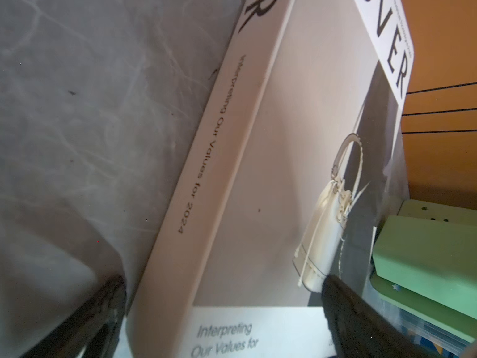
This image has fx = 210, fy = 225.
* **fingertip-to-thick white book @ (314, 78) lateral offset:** 5 cm right
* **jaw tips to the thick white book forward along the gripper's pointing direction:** 5 cm
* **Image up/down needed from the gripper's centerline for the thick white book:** up
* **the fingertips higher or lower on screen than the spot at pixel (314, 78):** lower
